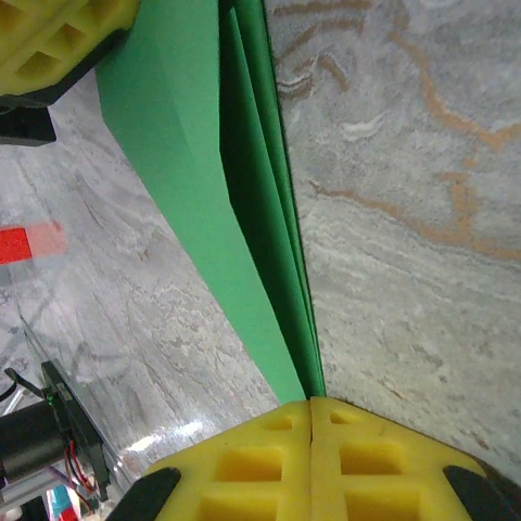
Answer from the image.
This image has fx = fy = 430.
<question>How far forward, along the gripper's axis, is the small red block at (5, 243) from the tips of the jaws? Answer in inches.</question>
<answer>11.1 inches.</answer>
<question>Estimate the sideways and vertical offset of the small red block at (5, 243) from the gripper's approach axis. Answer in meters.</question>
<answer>Left 0.274 meters, down 0.076 meters.</answer>
